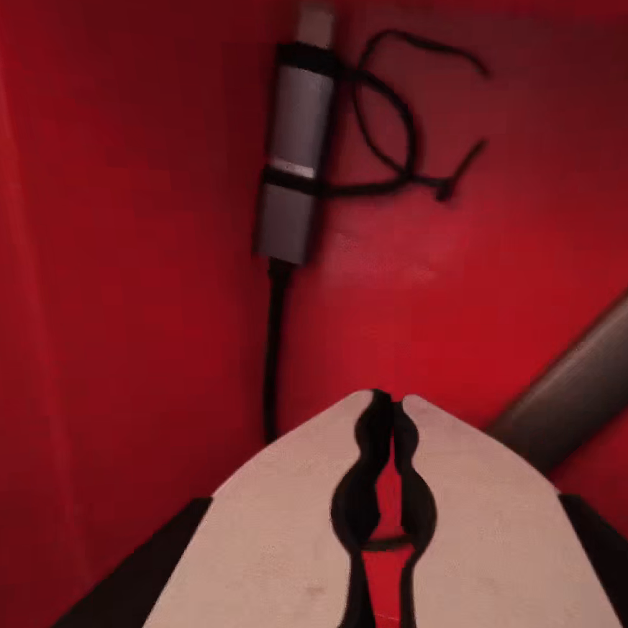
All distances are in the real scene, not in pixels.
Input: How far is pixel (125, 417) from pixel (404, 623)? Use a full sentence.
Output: The estimated distance from pixel (404, 623) to pixel (125, 417) is 8.9 centimeters.
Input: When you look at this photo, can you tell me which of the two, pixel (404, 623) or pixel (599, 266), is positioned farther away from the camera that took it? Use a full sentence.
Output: Comparing how far pixel (404, 623) and pixel (599, 266) are from the camera, the farther is pixel (599, 266).
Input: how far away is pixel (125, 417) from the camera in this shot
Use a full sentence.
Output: Pixel (125, 417) sits 13.7 centimeters from the camera.
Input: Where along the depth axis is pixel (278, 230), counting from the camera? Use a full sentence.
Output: The z-distance from the camera to pixel (278, 230) is 16.5 centimeters.
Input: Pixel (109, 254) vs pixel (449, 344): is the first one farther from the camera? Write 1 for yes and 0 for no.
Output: 0
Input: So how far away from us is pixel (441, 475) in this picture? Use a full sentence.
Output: The camera's distance to pixel (441, 475) comes out to 9.4 centimeters.
